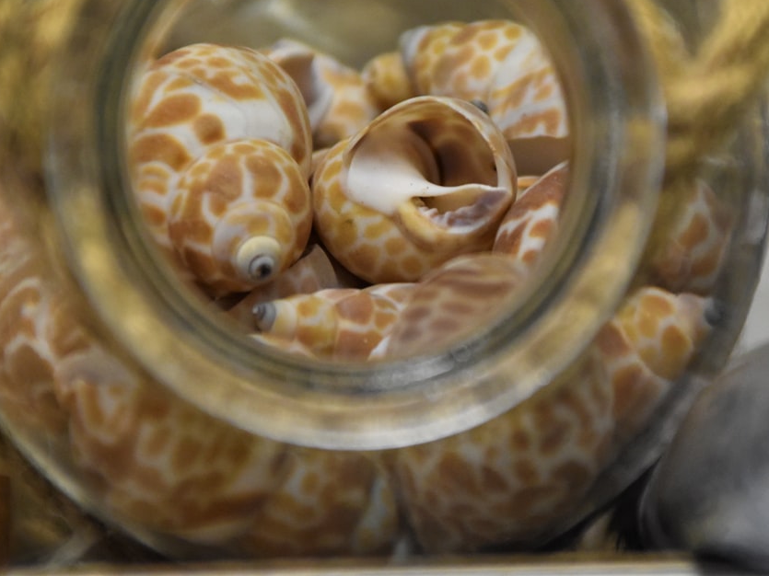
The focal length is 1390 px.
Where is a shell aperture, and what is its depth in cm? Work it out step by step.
Position in the image: (413, 189)
Edge pixels: (323, 242), (503, 137)
Size in the image = √((503 − 323)² + (242 − 137)²) = 208 px
True size ≈ 3.6 cm
Distance from the camera = focal length × true size / size in the image = 1390 × 3.6 / 208 = 24.1 cm
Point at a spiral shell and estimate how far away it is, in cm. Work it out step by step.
Position in the image: (222, 163)
Edge pixels: (198, 43), (246, 288)
Size in the image = √((246 − 198)² + (288 − 43)²) = 250 px
True size ≈ 4.2 cm
Distance from the camera = focal length × true size / size in the image = 1390 × 4.2 / 250 = 23.4 cm
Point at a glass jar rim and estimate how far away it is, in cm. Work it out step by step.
Position in the image: (366, 386)
Edge pixels: (82, 282), (658, 158)
Size in the image = √((658 − 82)² + (282 − 158)²) = 589 px
True size ≈ 8.9 cm
Distance from the camera = focal length × true size / size in the image = 1390 × 8.9 / 589 = 21.0 cm
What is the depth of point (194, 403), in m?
0.204
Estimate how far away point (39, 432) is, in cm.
21.9
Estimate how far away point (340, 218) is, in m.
0.239
